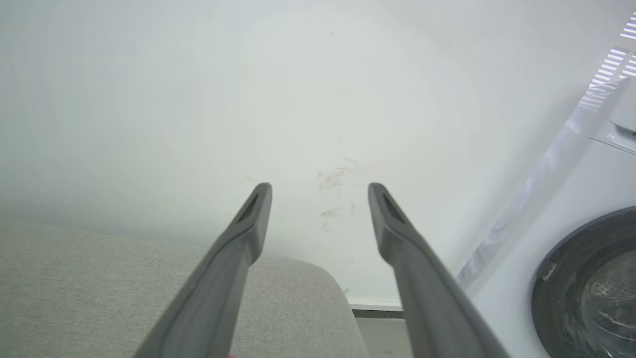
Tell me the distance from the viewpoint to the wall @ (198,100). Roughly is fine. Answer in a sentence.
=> The distance between the lens and the wall @ (198,100) is 455mm.
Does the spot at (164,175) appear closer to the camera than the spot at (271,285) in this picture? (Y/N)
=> N
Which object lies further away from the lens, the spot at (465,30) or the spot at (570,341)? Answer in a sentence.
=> Looking at the spot at (465,30) and the spot at (570,341), the one further back is the spot at (570,341).
